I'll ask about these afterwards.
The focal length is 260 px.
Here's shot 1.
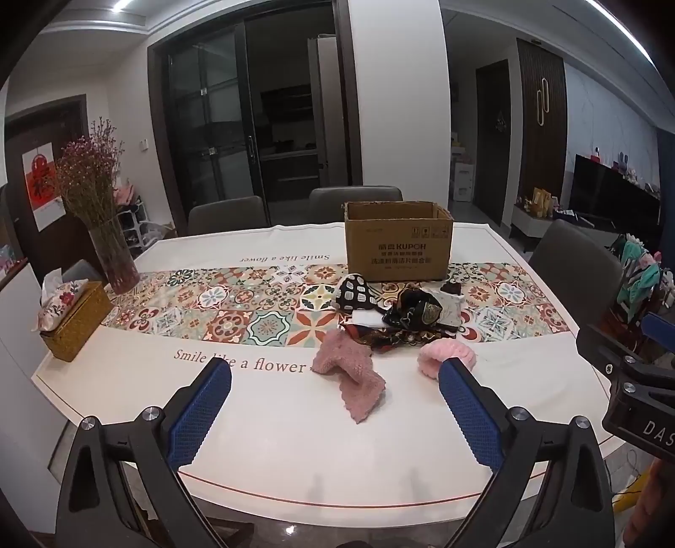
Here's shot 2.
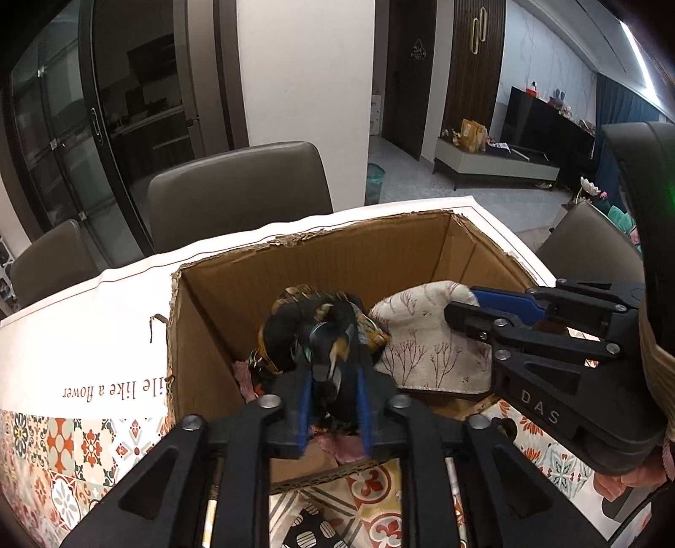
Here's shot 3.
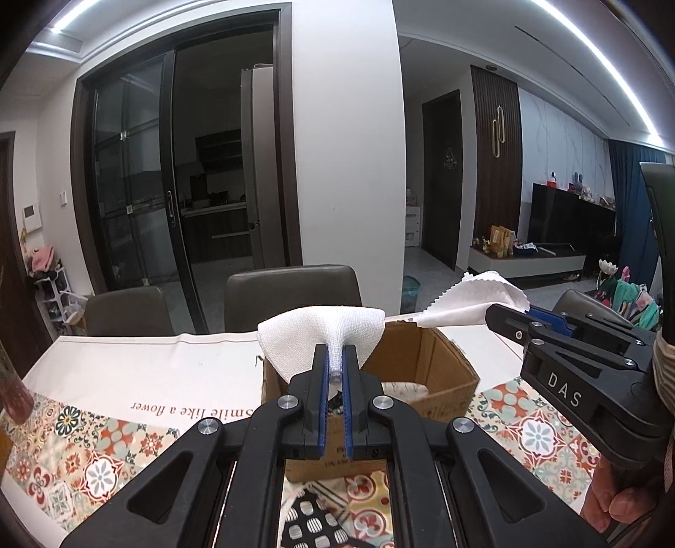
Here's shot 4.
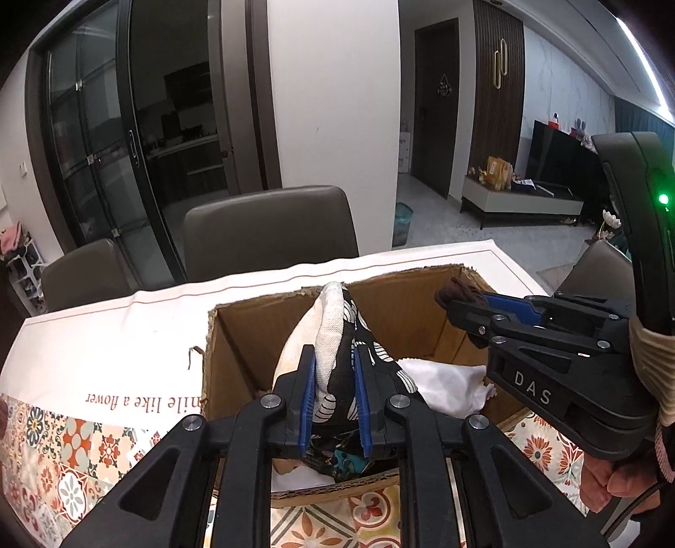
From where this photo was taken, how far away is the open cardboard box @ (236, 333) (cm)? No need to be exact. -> 21 cm
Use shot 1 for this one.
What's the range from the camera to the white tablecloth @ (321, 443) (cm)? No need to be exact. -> 30 cm
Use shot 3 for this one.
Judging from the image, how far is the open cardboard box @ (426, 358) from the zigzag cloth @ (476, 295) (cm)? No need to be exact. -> 23 cm
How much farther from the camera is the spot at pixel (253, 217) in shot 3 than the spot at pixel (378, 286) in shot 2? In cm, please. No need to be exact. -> 129 cm
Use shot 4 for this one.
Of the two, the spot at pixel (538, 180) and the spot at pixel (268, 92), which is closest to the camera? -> The spot at pixel (268, 92)
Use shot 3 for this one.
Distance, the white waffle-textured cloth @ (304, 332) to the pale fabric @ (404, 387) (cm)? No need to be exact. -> 26 cm
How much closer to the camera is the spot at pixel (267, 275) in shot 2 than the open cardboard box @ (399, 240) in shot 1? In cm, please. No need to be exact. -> 34 cm
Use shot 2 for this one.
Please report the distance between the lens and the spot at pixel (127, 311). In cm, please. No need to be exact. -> 31 cm
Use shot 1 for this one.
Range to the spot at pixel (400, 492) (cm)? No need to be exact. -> 23 cm
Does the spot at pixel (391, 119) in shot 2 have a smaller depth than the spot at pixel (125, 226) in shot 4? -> No
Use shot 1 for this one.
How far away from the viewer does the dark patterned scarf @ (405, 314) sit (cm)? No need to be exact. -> 42 cm
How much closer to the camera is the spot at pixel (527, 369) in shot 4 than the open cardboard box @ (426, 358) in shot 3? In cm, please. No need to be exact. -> 29 cm
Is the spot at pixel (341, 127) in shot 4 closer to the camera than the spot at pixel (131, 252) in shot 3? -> Yes
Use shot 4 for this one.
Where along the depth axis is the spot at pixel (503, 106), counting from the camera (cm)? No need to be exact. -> 160 cm
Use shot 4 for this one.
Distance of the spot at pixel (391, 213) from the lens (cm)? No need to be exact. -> 139 cm
